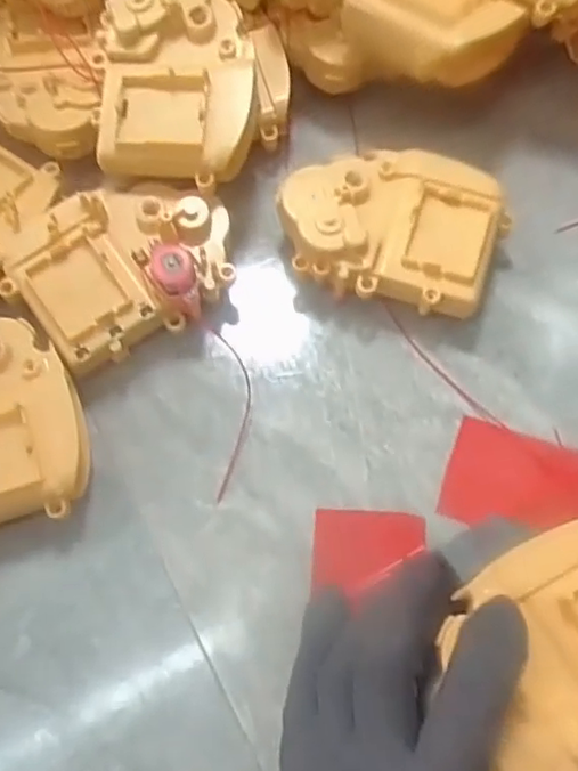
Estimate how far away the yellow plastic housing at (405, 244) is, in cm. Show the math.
Edge pixels: (282, 228), (508, 228)
Actual size ≈ 10.6 cm
Apparent size = 508 - 282 = 226 px
Focal length ≈ 720 px
Distance from the camera = focal length · actual size / apparent size = 720 · 10.6 / 226 = 33.8 cm
